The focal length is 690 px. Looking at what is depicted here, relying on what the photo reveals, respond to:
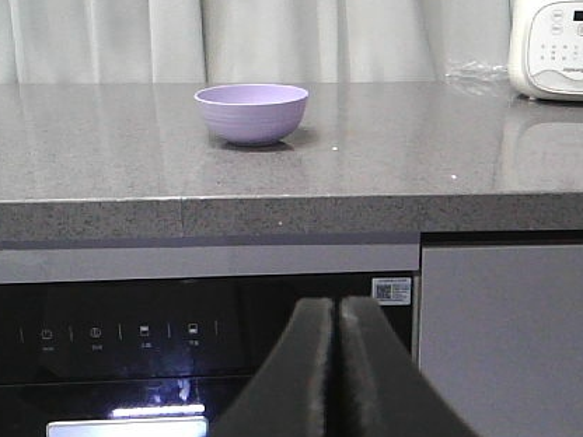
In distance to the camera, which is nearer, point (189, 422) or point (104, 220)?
point (104, 220)

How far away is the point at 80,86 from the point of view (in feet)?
4.049

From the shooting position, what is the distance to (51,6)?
1221mm

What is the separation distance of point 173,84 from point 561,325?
0.797m

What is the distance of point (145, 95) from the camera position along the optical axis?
1.139 metres

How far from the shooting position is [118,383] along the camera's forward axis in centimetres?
74.1

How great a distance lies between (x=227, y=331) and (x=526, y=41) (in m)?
0.620

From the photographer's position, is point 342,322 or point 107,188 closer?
point 342,322

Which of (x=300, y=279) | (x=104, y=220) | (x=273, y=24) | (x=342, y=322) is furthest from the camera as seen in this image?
(x=273, y=24)

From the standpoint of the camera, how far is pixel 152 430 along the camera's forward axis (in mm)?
761

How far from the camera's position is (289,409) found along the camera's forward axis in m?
0.083

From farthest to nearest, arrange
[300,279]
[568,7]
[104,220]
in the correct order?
[568,7]
[300,279]
[104,220]

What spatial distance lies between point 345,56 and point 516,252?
66.8cm

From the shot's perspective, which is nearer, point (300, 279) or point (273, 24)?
point (300, 279)

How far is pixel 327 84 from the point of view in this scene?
1.224 meters

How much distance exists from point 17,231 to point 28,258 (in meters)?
0.035

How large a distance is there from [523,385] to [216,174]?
391 mm

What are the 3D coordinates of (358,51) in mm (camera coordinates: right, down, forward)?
(121, -304, 1244)

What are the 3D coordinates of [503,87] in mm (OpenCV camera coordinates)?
(361, -223, 1157)

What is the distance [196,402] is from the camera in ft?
2.458

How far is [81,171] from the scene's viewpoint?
73.6cm

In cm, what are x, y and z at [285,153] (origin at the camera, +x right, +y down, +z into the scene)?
(-0.7, -7.4, 78.8)

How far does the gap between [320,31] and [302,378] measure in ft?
3.924
